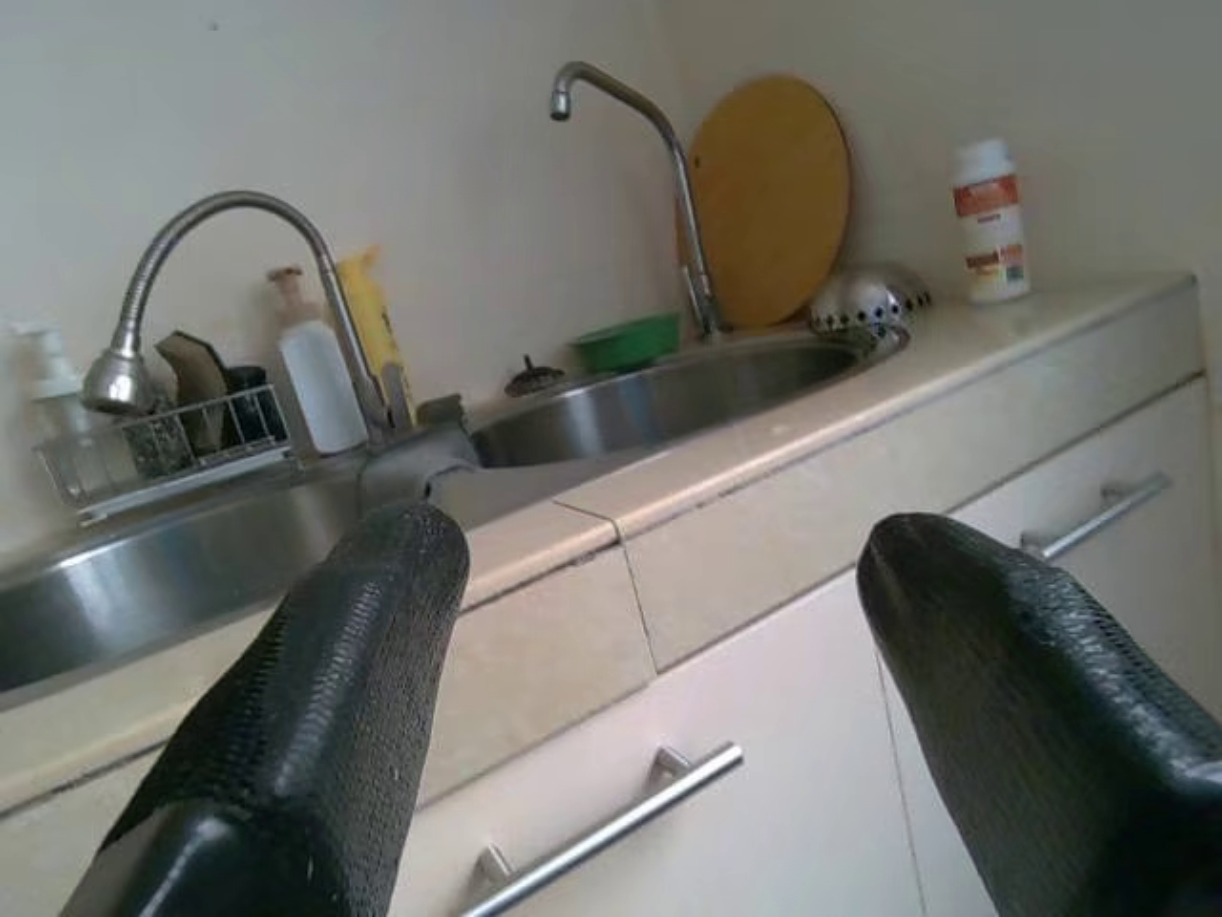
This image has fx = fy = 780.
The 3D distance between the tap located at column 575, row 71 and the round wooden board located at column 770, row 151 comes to 9.9 in.
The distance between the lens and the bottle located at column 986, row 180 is 26.1 in.
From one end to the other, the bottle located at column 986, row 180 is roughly 5.4 in.
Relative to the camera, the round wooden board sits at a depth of 35.6 in.
